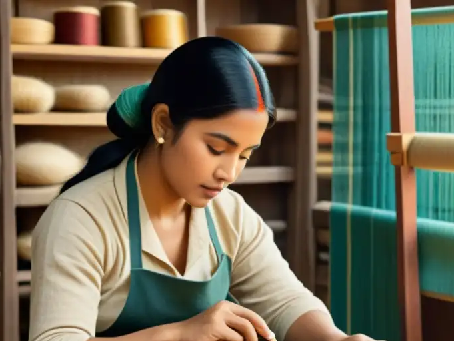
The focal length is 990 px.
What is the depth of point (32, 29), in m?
3.721
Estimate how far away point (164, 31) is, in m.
3.951
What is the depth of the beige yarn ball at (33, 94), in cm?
370.7
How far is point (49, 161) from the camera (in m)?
3.740
